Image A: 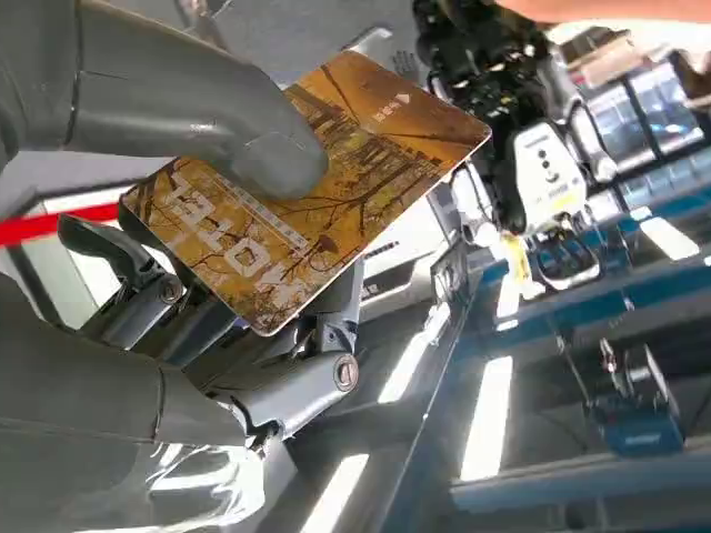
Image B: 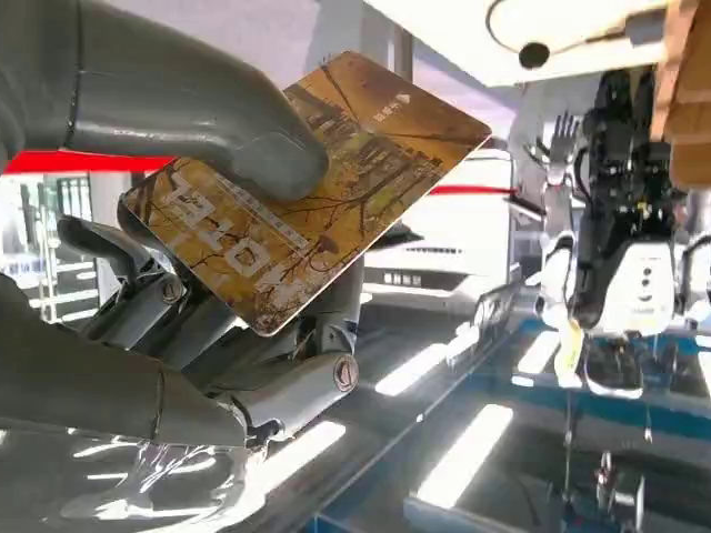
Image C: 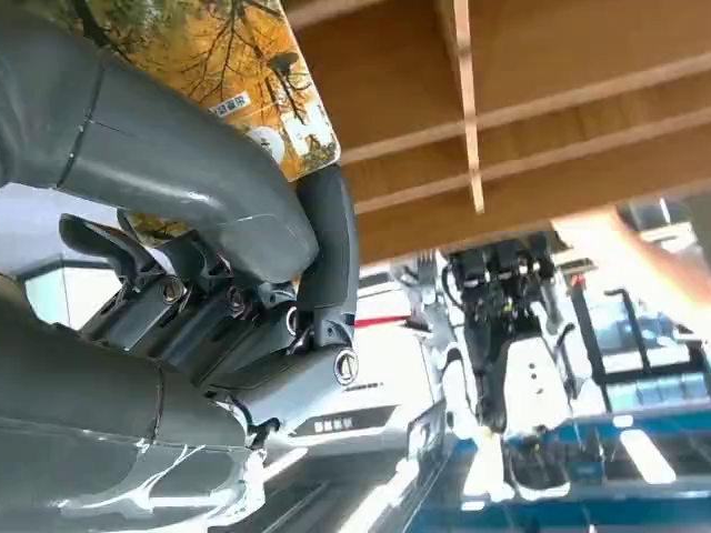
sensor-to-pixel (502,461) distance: 209 centimeters
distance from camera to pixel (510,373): 202 centimeters
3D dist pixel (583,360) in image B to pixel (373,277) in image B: 586 centimeters
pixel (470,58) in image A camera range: 194 centimeters
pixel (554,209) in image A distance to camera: 192 centimeters
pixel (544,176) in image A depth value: 190 centimeters
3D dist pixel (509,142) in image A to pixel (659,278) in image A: 293 centimeters
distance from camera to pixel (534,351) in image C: 203 centimeters
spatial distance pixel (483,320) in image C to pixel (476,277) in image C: 19 centimeters
